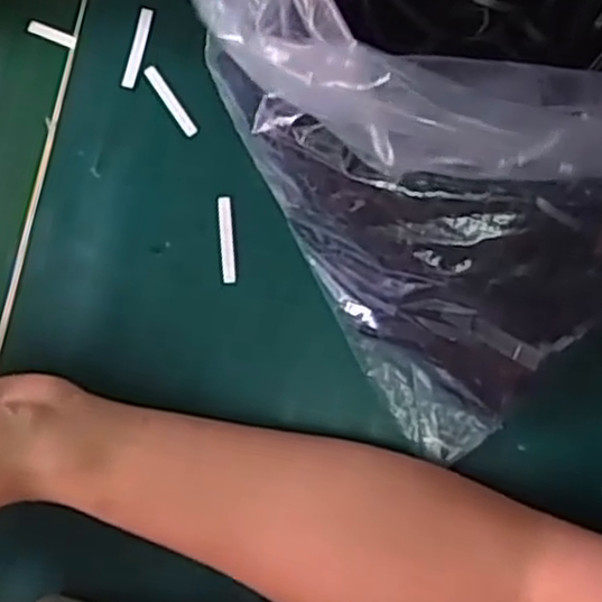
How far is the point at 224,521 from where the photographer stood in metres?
0.376

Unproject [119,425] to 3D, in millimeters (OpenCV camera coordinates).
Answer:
(-83, 55, 385)

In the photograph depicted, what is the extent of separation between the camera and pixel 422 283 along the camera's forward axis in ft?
1.245

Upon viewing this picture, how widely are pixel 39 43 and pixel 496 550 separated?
1.164 ft

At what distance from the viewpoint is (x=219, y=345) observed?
440 mm

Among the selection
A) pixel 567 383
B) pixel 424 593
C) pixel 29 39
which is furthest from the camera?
pixel 29 39

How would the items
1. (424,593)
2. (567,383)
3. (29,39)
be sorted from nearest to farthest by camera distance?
(424,593)
(567,383)
(29,39)

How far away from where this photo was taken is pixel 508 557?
36.1cm

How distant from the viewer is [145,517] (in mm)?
375

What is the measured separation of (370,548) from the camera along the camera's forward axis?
0.371 metres

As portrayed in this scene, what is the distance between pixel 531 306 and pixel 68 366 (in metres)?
0.238

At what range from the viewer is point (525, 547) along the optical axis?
0.362m

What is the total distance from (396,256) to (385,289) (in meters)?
0.022

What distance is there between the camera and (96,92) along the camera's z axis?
0.447 metres

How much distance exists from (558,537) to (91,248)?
0.881 feet

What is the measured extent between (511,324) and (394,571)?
12.0 cm

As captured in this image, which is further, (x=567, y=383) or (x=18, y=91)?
(x=18, y=91)

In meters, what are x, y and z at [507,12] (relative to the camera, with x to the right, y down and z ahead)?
(0.105, -0.147, 0.402)

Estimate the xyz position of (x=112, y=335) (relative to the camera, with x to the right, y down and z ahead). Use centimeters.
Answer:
(-9.9, 1.7, 43.8)

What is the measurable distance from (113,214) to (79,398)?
0.337 feet

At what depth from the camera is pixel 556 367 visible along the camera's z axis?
39.6 centimetres

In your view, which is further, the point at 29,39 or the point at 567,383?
the point at 29,39

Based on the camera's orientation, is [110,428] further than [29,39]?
No
